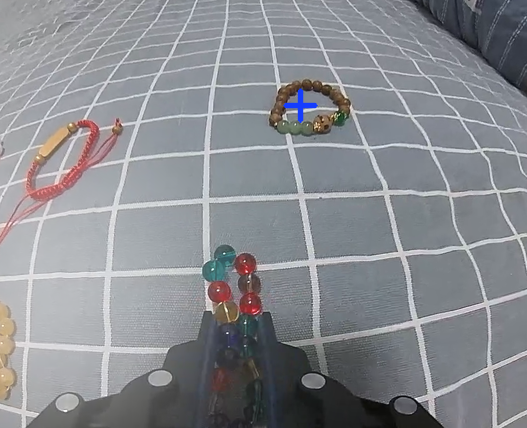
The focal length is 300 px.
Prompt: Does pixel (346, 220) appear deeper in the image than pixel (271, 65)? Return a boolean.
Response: False

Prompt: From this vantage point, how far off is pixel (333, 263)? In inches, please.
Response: That's 5.5 in.

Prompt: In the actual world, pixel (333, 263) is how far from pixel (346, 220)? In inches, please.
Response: I get 1.0 in.

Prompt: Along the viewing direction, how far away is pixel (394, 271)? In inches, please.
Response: It's 5.4 in away.

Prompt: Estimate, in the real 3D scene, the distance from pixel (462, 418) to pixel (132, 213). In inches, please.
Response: My estimate is 7.9 in.

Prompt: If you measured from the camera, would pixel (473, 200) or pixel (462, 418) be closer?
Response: Pixel (462, 418) is closest.

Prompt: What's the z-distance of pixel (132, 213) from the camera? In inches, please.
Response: It's 5.8 in away.

